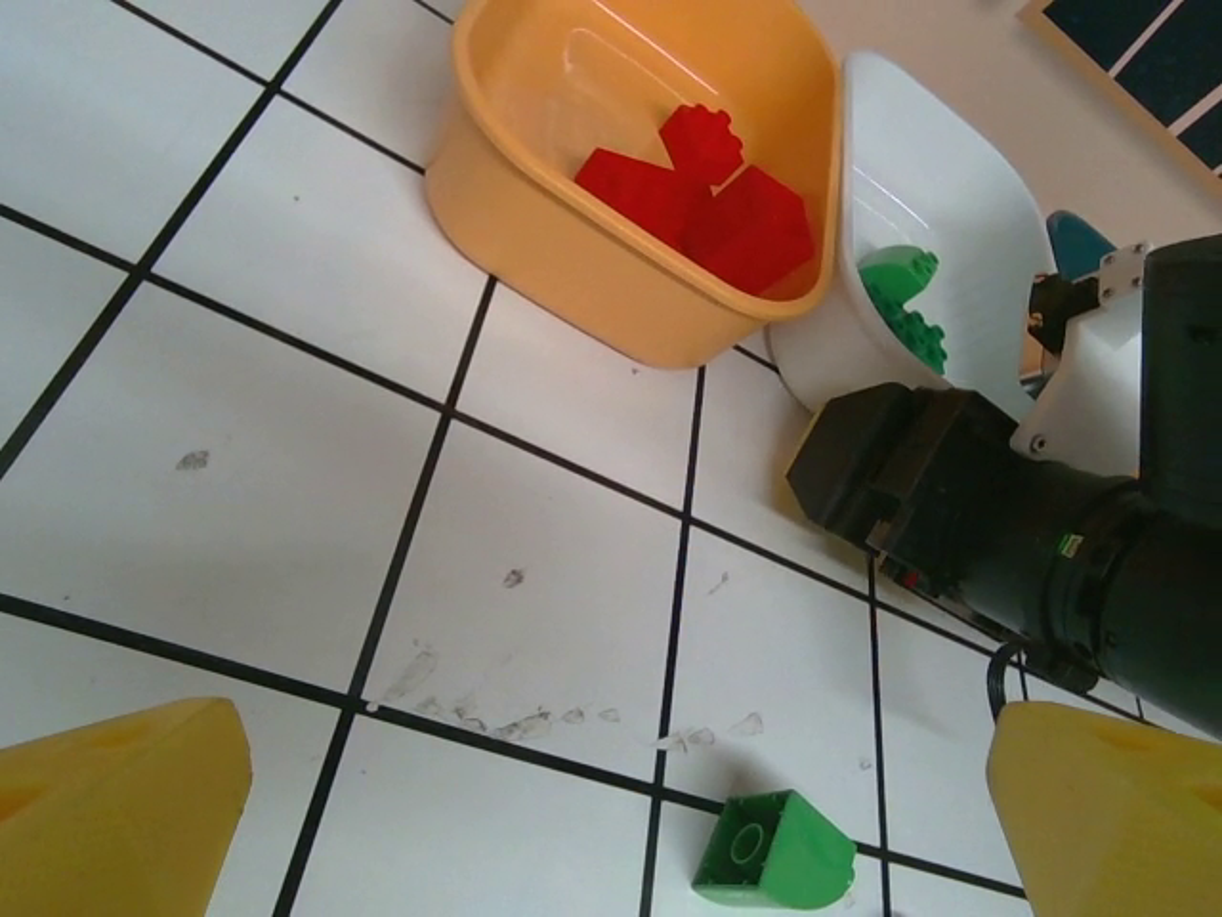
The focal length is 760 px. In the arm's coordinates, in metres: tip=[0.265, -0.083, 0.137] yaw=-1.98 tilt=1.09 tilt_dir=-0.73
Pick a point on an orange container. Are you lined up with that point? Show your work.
Orange container: at (562, 77)
Where the gripper would land if lowered straight down: (343, 822)
Error right in the image ≈ 0.041 m
Error up in the image ≈ 0.331 m
Image right, in the arm's axes = (cos(yaw), sin(yaw)) = (cos(-1.98), sin(-1.98)) = (-0.398, -0.917)
Image up, in the arm's axes = (-sin(yaw), cos(yaw)) = (0.917, -0.398)
Move = error right × image right + error up × image up = 0.041 × (-0.398, -0.917) + 0.331 × (0.917, -0.398) = (0.287, -0.169) m
Target = tip + move = (0.265, -0.083) + (0.287, -0.169) = (0.552, -0.252) m
Distance to move = √(0.287² + (-0.169)²) = 0.333 m
Lined up (within 0.02 m)? 0.333 ≥ 0.02, so no
